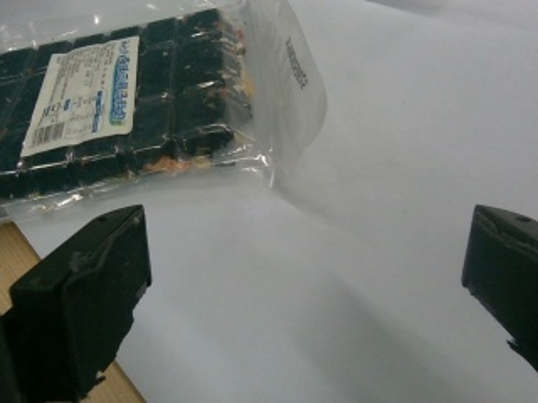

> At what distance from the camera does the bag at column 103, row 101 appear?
Roughly 20.8 cm.
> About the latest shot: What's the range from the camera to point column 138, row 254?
Around 8.8 cm.
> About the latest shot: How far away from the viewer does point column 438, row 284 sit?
Looks like 14.5 cm.
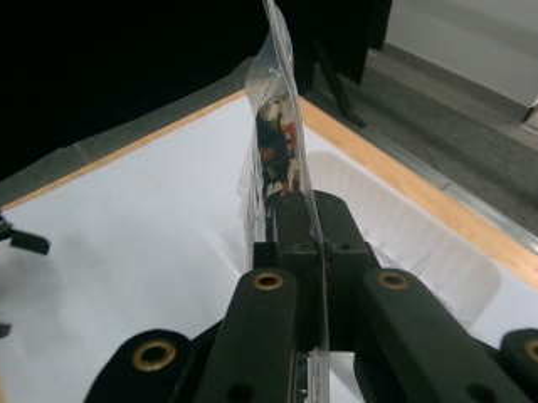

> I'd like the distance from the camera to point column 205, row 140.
Depth: 58.8 cm.
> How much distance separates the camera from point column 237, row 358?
Close to 5.2 cm.
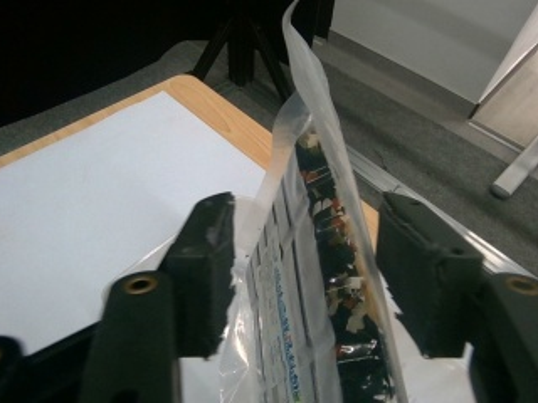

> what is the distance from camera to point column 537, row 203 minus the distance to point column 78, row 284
by 92.2 cm
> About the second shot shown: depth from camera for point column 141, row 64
Close to 144.8 cm.
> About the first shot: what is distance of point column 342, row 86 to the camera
Estimated at 21.8 cm.
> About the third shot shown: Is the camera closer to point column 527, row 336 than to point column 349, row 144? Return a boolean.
True
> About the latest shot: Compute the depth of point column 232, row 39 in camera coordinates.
144.6 cm, roughly.
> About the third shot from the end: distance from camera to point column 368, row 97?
Its depth is about 21.0 cm.
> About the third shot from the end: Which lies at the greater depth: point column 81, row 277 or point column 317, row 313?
Point column 317, row 313 is farther.
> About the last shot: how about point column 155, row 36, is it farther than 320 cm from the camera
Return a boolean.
False
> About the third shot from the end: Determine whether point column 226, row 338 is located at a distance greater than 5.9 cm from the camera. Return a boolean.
True
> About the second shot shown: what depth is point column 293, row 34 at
Around 154.9 cm.
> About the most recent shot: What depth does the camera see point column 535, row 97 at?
162.7 cm or so.
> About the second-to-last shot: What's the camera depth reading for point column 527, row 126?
About 152.3 cm from the camera.
